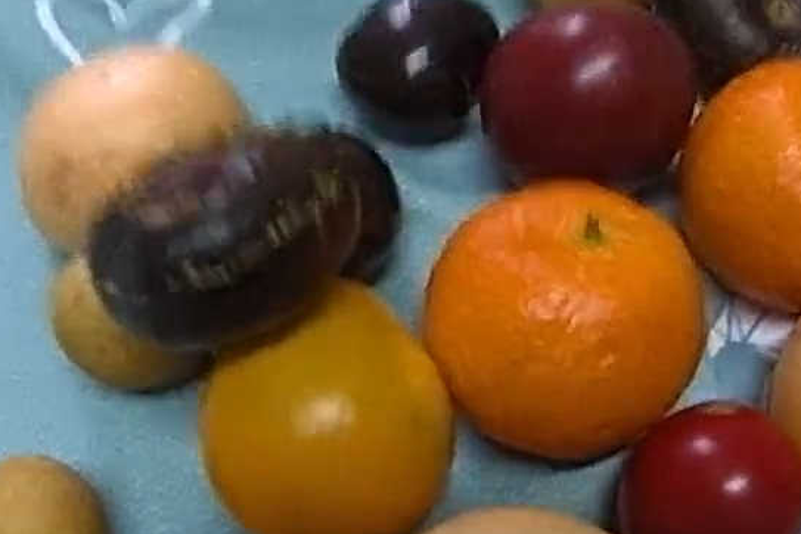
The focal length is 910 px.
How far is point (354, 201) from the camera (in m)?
0.124
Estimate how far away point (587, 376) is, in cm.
12.9
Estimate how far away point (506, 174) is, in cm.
17.6
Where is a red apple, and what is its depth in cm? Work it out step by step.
Location: (590, 92)
Edges: (481, 93), (697, 93)
Size in the image = 697 - 481 = 216 px
Actual size ~ 3.9 cm
Depth = focal length * actual size / size in the image = 910 * 3.9 / 216 = 16.4 cm
